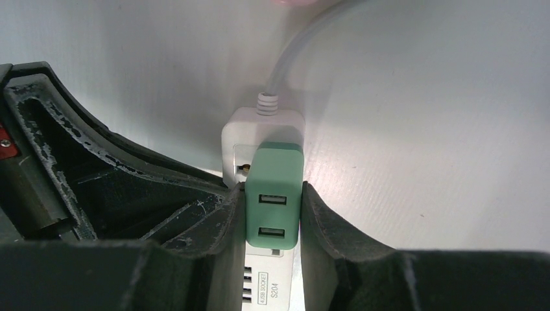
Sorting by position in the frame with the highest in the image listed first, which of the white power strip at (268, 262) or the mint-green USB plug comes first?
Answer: the mint-green USB plug
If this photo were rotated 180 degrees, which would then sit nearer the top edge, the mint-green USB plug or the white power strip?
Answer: the white power strip
